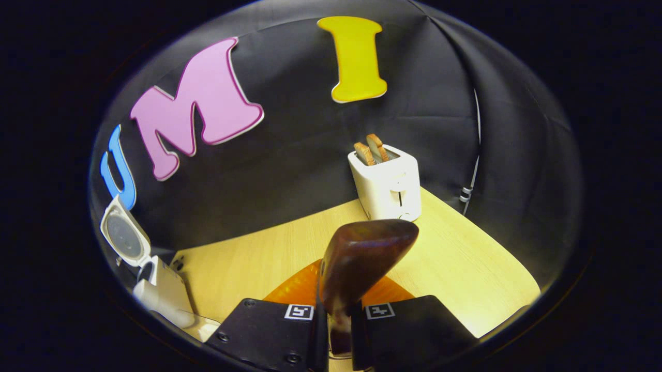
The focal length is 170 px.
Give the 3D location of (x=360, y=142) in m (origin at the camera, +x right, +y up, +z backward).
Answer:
(0.076, 0.149, -0.432)

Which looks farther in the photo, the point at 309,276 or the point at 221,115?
the point at 221,115

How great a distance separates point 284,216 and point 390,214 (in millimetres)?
318

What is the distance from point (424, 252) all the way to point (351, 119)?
15.02 inches

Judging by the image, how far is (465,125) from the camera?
1.175 feet

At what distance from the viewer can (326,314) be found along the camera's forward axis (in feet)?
0.217

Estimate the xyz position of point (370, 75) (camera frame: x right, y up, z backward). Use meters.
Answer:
(0.093, 0.323, -0.308)

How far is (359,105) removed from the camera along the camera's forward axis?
362 mm

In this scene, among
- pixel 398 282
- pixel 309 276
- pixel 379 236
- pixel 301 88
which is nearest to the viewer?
pixel 379 236

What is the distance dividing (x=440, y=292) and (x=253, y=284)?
0.398m

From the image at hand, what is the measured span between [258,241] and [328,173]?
1.040 ft

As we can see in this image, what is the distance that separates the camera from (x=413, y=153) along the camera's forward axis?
455mm

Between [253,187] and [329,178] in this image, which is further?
[329,178]

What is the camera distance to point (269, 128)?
326 millimetres

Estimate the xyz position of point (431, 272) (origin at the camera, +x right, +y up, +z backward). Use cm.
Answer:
(17.4, -16.3, -22.2)

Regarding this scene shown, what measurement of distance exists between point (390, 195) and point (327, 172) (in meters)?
0.202

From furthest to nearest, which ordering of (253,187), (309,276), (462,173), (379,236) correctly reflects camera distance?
1. (462,173)
2. (253,187)
3. (309,276)
4. (379,236)

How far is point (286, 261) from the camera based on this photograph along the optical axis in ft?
1.202

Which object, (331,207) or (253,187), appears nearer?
(253,187)

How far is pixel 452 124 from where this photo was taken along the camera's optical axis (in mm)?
372

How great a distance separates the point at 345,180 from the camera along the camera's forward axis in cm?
48.6

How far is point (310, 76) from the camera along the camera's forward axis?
276mm

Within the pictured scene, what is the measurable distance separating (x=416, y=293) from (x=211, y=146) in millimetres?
520
